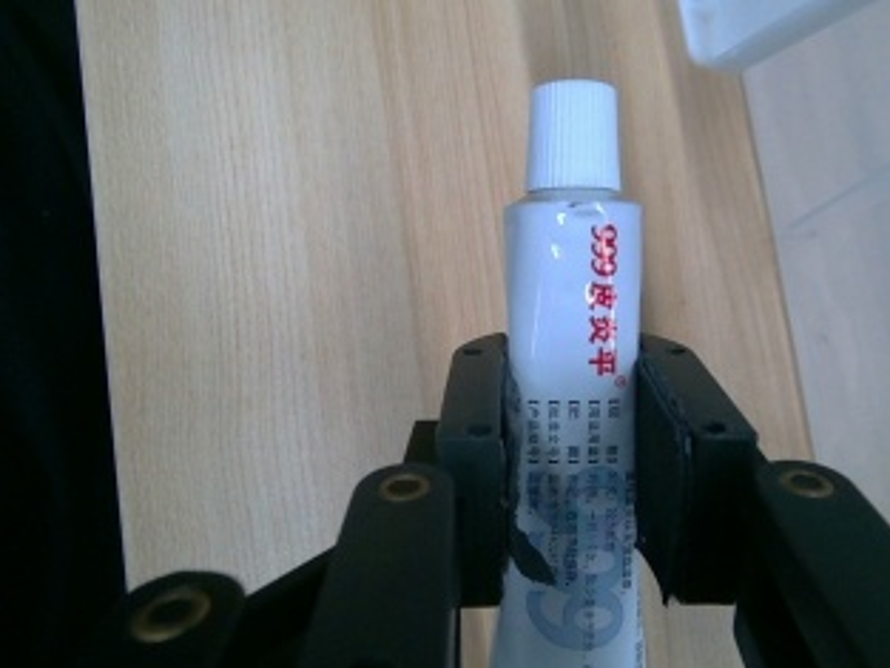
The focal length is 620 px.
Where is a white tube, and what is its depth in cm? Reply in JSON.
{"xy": [567, 632], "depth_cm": 9.1}
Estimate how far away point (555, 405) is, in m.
0.092
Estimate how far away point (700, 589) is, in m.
0.078
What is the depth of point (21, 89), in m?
0.174
